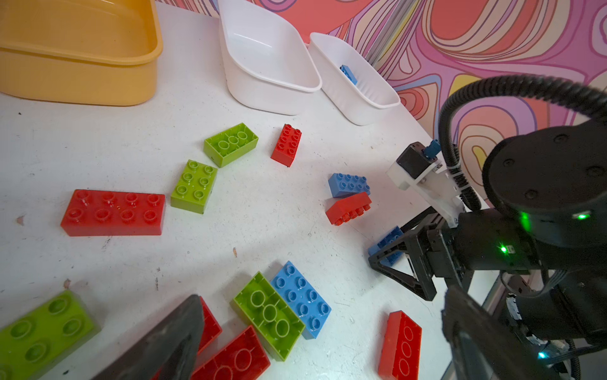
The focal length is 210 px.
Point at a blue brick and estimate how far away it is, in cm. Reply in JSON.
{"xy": [289, 282], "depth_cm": 21.2}
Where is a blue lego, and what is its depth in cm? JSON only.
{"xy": [346, 185], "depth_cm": 32.5}
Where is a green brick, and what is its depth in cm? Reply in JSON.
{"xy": [66, 326], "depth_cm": 13.6}
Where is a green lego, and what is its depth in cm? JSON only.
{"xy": [264, 307], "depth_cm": 19.1}
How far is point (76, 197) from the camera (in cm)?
17.0
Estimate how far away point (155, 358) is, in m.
0.063
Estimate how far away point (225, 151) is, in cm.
26.7
